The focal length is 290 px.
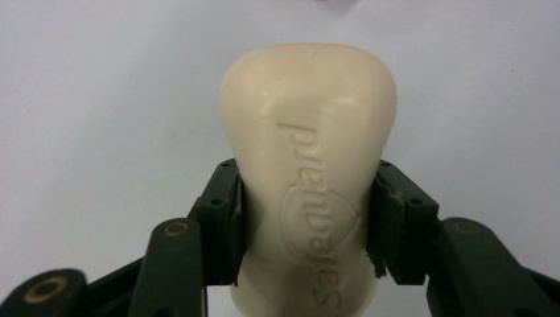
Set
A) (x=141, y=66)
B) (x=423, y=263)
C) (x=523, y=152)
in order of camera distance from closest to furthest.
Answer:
1. (x=423, y=263)
2. (x=523, y=152)
3. (x=141, y=66)

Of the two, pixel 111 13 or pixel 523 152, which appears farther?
pixel 111 13

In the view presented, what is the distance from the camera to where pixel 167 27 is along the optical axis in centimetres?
17.7

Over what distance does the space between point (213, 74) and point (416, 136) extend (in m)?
0.123

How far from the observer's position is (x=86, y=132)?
0.187 meters

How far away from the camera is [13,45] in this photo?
195 mm

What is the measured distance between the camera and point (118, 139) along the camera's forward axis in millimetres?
184

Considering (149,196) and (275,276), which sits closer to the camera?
(275,276)

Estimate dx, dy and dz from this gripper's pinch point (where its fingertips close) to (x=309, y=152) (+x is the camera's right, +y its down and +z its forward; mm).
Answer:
(-2, -9, -42)

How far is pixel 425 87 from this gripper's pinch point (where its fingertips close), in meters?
0.096

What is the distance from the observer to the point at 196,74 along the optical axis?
0.175m

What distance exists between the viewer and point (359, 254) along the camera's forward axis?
0.084m

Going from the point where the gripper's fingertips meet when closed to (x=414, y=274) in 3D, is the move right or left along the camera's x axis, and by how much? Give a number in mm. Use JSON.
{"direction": "right", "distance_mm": 25}

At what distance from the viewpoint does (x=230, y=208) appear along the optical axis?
75 millimetres

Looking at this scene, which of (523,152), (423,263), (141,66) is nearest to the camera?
(423,263)

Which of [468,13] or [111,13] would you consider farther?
[111,13]

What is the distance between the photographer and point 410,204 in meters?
0.070

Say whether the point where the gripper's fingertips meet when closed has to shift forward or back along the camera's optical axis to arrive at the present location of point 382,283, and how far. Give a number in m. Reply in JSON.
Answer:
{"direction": "forward", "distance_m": 0.046}

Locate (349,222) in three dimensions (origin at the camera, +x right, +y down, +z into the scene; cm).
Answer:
(1.9, 1.7, 7.8)

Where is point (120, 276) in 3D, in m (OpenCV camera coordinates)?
(-0.036, 0.026, 0.063)

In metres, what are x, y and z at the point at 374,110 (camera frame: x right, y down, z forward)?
(0.023, -0.012, 0.071)

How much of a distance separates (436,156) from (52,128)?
242mm

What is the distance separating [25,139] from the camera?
0.635 ft

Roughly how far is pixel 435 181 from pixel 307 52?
0.121 meters

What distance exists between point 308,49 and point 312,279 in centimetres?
6.3

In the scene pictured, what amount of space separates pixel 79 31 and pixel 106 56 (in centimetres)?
2.7

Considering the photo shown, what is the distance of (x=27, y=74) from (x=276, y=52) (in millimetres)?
210
